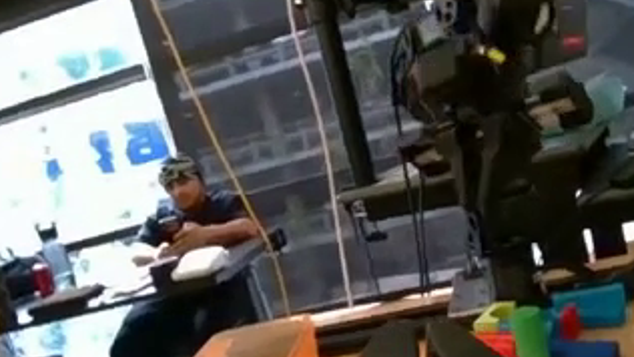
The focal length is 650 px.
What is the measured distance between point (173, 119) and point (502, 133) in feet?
9.990

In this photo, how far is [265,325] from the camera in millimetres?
771

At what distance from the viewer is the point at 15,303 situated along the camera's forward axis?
2.268 metres

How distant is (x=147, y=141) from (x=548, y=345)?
3.101 metres

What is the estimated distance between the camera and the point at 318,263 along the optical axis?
11.061 feet

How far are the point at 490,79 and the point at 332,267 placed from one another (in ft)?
9.367

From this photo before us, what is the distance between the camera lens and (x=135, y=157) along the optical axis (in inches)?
137.10

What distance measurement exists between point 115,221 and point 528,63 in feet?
10.370

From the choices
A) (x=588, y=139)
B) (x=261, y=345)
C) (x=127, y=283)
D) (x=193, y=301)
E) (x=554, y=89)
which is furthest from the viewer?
(x=193, y=301)

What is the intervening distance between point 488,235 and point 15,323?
6.492ft

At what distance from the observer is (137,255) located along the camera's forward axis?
2.685m

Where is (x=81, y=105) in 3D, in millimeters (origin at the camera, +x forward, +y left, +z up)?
(3498, 1229, 374)

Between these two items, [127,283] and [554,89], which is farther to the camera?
[127,283]

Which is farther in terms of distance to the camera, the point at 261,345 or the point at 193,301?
the point at 193,301

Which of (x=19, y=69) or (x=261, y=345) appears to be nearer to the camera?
(x=261, y=345)

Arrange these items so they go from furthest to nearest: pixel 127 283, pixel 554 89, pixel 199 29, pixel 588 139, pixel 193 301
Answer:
pixel 199 29
pixel 193 301
pixel 127 283
pixel 588 139
pixel 554 89

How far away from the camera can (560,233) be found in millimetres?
992

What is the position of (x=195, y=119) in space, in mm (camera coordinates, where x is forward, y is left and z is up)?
(3425, 622, 297)

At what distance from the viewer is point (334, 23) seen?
118.5 cm

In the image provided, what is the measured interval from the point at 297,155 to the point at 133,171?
879mm

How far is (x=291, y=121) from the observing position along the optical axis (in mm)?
3370

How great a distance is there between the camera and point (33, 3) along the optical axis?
346.6 centimetres

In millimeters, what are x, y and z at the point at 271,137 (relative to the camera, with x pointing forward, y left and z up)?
(3393, 228, 204)
